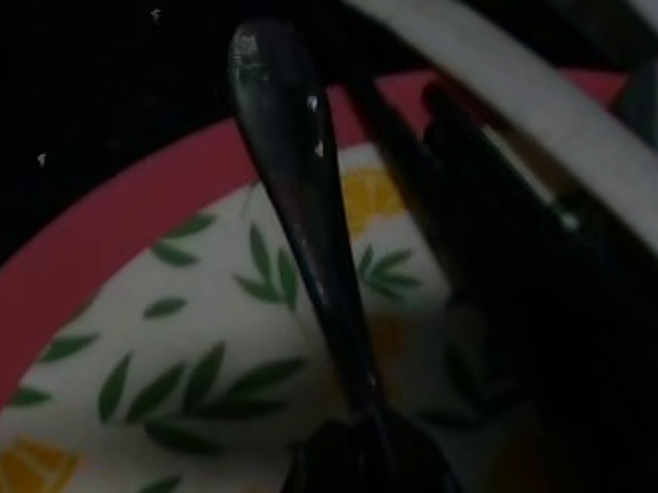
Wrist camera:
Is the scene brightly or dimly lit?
The scene is dimly lit.

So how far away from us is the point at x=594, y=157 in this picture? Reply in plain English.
The distance from the camera to the point at x=594, y=157 is 0.149 m.

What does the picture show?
A dim close-up shows a shiny metal utensil over a plate with a pinkish-red rim and a pattern of green leaves and orange fruit slices, with dark objects and a pale curved bar at the right.

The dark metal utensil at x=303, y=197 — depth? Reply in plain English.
The estimated depth of the dark metal utensil at x=303, y=197 from the camera is 0.149 m.

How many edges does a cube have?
Twelve edges

